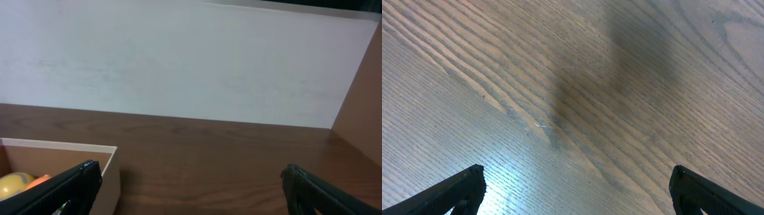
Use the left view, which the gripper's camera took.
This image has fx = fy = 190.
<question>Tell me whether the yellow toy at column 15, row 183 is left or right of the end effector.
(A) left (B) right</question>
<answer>(A) left</answer>
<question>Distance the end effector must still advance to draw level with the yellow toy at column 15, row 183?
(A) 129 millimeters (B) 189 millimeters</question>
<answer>(A) 129 millimeters</answer>
